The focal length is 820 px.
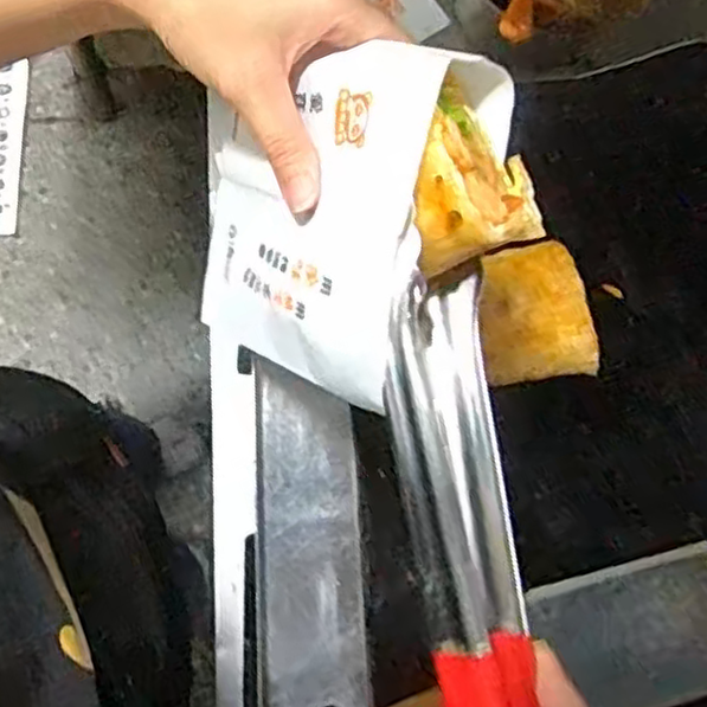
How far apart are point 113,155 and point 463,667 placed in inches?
51.42

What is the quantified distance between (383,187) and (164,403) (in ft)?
3.861

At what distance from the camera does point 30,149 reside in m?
1.400

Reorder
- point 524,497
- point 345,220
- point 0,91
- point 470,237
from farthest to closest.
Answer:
point 0,91
point 524,497
point 345,220
point 470,237

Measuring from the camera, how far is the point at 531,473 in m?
0.543

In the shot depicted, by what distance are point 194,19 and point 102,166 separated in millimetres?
1198

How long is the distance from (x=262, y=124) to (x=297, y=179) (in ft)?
0.084

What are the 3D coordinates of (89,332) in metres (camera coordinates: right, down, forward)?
(-0.429, -0.035, 1.309)

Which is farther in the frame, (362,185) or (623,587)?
(623,587)

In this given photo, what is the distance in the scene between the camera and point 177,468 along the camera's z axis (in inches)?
55.69

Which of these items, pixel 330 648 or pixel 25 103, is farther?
pixel 25 103

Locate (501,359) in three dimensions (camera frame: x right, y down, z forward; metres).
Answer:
(0.079, 0.000, 0.483)

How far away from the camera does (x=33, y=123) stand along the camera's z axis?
140.7cm

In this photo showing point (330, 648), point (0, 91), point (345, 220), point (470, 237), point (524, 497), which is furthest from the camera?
point (0, 91)

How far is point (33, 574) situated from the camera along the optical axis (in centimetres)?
33.6

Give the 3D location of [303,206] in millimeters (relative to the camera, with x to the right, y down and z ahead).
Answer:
(-19, -57, 314)

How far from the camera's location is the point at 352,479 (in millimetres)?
494

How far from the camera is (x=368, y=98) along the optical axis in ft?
0.947

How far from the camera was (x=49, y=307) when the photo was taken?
4.513ft

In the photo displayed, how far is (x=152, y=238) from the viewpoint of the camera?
4.552 feet

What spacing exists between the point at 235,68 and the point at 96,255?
1.149 m

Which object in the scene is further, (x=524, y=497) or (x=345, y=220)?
(x=524, y=497)

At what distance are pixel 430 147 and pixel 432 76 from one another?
0.025m
